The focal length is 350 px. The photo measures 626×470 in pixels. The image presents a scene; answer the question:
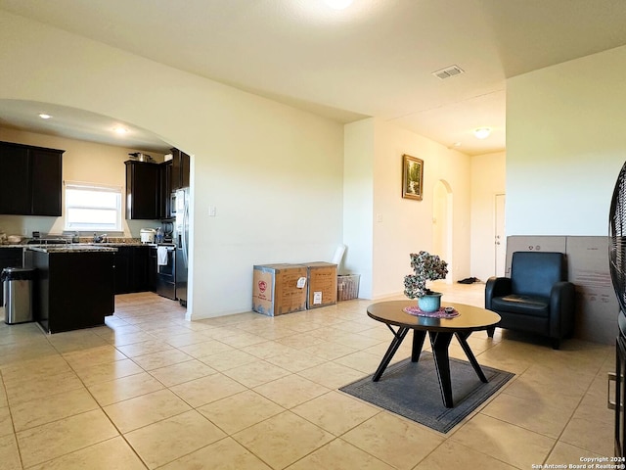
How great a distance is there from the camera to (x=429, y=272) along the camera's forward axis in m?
2.40

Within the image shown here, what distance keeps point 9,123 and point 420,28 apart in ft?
18.7

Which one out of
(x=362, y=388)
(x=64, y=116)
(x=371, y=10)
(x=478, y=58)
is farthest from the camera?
(x=64, y=116)

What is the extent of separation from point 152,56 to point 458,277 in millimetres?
6948

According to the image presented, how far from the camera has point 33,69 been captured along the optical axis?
304cm

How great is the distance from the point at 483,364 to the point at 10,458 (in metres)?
3.03

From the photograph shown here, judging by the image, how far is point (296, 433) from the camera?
182 cm

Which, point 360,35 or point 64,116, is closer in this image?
point 360,35

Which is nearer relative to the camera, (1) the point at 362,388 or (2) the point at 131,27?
(1) the point at 362,388

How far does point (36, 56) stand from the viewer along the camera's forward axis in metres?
3.05

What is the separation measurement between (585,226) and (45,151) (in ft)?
23.9

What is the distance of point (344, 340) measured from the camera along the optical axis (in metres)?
3.42

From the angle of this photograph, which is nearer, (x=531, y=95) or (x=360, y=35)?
(x=360, y=35)

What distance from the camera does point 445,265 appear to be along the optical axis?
2475 millimetres

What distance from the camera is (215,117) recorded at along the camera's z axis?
426 cm

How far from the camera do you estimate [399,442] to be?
1.75 metres

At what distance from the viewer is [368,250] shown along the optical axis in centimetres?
553

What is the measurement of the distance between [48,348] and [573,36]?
554 centimetres

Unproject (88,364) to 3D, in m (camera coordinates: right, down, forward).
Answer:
(-1.75, 1.01, 2.73)

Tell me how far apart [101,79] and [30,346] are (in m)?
2.57

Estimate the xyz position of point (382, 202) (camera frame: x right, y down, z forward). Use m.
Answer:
(1.14, -0.53, 5.67)

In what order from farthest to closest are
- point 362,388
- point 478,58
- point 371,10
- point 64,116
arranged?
point 64,116 → point 478,58 → point 371,10 → point 362,388

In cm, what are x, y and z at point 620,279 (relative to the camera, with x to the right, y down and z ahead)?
(125, 18, 142)
